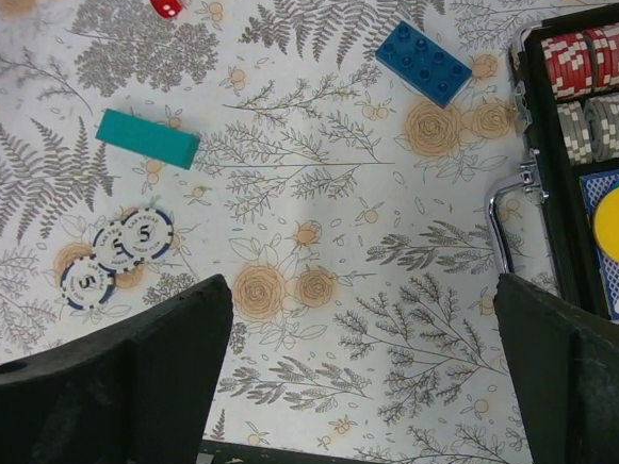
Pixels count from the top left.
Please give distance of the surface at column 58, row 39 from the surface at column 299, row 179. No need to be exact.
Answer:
Estimated: 9 inches.
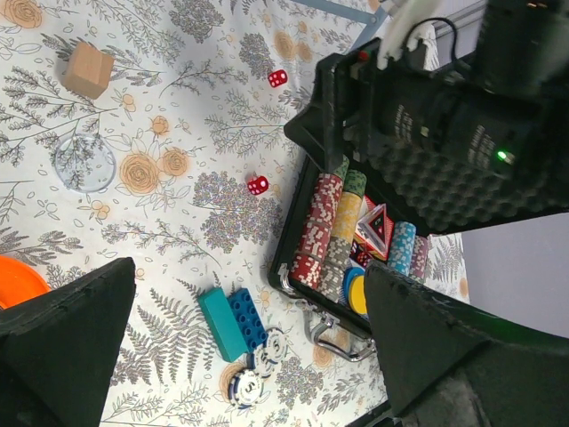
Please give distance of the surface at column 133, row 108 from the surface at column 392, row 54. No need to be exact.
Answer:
Estimated: 9 inches.
